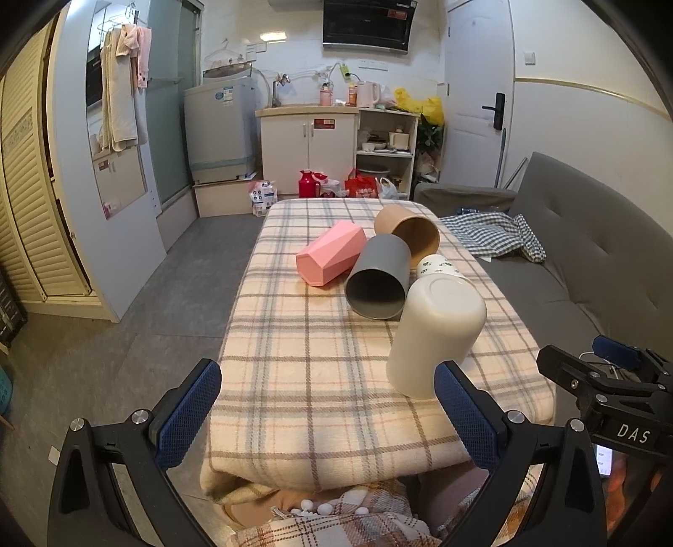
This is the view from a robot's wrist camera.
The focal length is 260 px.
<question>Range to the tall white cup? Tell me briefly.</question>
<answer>The depth of the tall white cup is 17 cm.</answer>
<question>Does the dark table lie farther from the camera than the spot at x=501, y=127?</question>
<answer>No dark table in view, so I can't say.</answer>
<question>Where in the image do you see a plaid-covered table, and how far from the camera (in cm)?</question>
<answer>x=295, y=379, 24 cm</answer>
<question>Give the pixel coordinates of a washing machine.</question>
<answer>x=221, y=126</answer>
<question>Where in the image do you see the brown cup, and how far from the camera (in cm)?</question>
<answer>x=408, y=232, 43 cm</answer>
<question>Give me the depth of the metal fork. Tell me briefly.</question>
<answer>I don't see any metal fork in this image.</answer>
